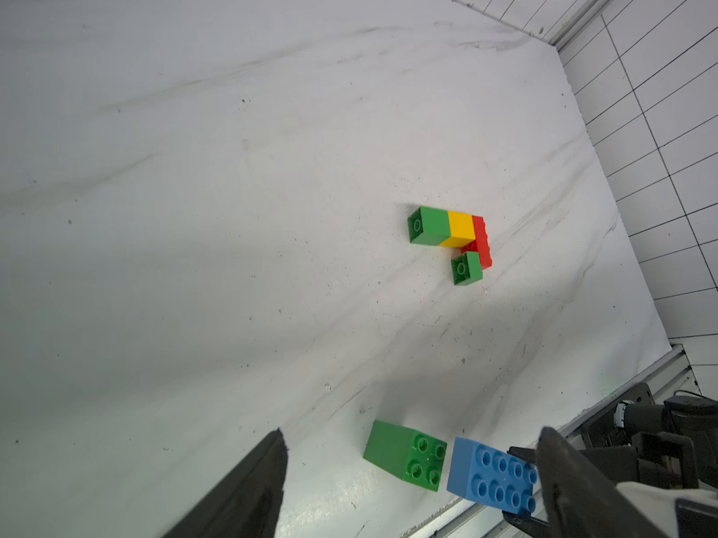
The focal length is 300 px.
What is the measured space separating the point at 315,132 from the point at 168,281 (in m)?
0.20

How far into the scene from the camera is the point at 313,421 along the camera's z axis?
0.27 m

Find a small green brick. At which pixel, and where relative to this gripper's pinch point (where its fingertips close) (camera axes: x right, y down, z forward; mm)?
(466, 268), offset (119, -52, 257)

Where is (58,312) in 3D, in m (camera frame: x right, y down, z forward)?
(-0.200, 0.028, 0.234)

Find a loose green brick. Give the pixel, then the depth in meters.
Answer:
[405,453], 0.218 meters

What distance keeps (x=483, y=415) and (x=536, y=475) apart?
145mm

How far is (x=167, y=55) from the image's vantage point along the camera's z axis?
1.025ft

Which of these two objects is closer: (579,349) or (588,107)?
(579,349)

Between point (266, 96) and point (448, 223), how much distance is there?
23.8 centimetres

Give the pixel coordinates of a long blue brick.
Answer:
[489,475]

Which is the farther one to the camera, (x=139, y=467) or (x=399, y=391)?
(x=399, y=391)

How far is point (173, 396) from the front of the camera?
0.24 m

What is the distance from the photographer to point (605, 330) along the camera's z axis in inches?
18.11

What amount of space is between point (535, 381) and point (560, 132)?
48.7 centimetres

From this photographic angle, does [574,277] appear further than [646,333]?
No

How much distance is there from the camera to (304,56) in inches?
14.78

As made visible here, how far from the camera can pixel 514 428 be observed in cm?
34.1

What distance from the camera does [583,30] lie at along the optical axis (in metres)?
0.63

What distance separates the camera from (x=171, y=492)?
22.7 centimetres

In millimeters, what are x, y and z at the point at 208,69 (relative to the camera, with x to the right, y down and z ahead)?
(-146, -186, 325)
